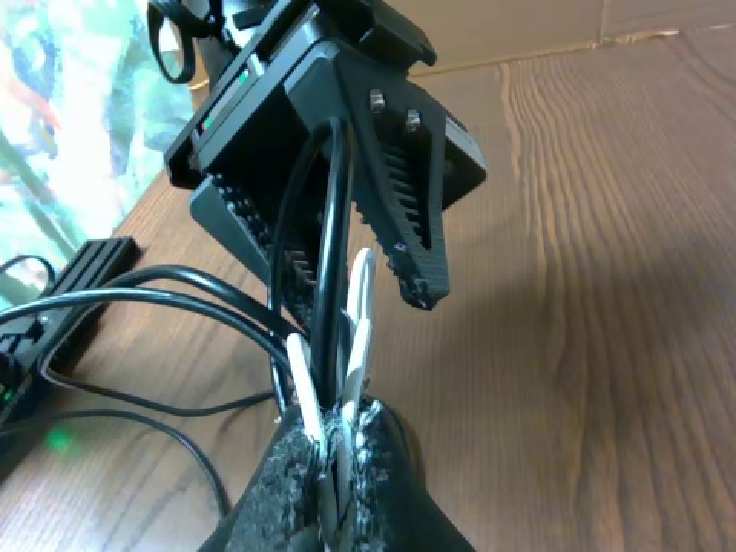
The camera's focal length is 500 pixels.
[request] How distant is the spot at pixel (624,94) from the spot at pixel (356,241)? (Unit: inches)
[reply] 13.7 in
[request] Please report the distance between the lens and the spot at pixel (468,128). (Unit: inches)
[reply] 22.7 in
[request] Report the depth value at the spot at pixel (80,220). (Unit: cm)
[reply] 101.6 cm
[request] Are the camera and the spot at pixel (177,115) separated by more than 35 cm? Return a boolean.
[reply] True
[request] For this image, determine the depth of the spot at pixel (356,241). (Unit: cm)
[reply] 45.9 cm
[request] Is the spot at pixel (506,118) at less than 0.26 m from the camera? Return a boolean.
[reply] False
